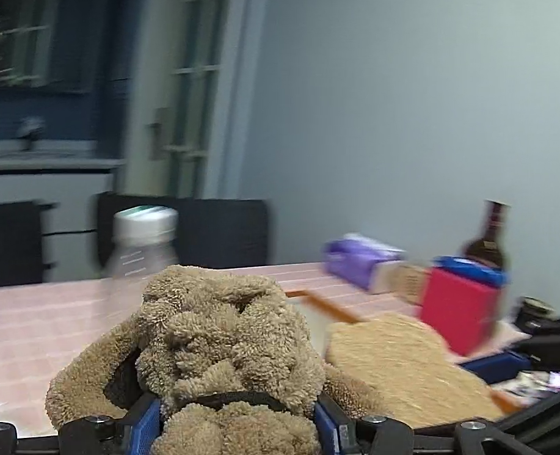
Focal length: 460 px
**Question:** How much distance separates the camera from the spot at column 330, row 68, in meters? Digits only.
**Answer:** 1.125

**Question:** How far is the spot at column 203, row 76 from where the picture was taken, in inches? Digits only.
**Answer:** 68.9

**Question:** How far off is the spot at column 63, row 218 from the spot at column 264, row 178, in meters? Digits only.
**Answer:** 1.149

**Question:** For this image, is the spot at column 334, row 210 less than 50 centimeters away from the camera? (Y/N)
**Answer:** N

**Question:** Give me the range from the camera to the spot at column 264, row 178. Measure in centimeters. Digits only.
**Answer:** 134.0

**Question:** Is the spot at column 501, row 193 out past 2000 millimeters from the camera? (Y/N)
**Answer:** N

